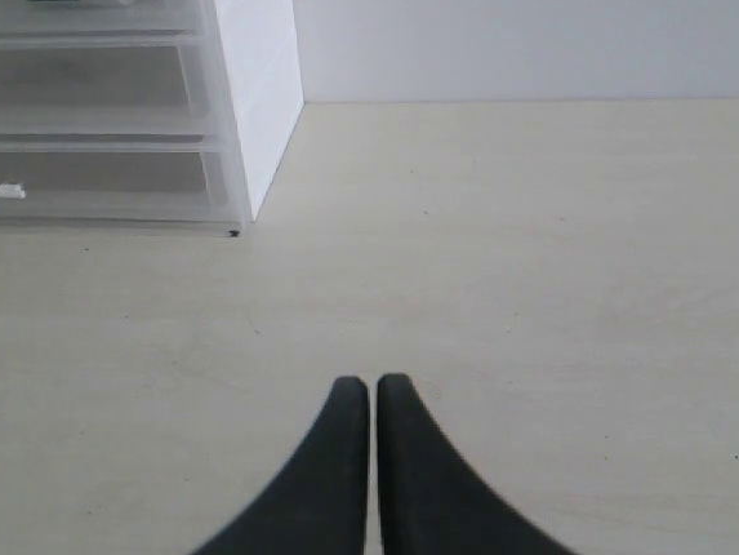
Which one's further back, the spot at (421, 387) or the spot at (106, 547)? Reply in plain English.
Of the spot at (421, 387) and the spot at (106, 547), the more distant from the viewpoint is the spot at (421, 387).
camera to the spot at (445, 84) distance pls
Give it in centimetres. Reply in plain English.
Judging by eye, the spot at (445, 84) is 65.3 cm from the camera.
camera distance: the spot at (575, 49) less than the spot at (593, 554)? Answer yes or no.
No.
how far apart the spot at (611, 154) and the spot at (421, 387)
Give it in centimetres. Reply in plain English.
Measured point to point, the spot at (611, 154) and the spot at (421, 387) are 32.7 cm apart.
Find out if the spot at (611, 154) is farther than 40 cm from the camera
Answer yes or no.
Yes.
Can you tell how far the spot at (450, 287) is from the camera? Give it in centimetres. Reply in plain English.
From the lens, the spot at (450, 287) is about 42.8 cm away.
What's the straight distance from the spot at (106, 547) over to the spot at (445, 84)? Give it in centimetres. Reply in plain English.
The segment joining the spot at (106, 547) and the spot at (445, 84) has a length of 52.1 cm.
